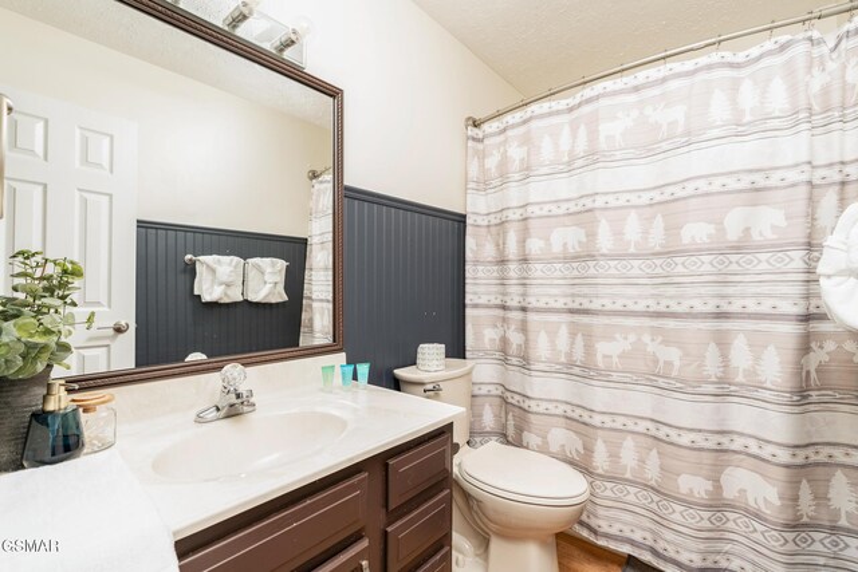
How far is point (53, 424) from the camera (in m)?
0.676
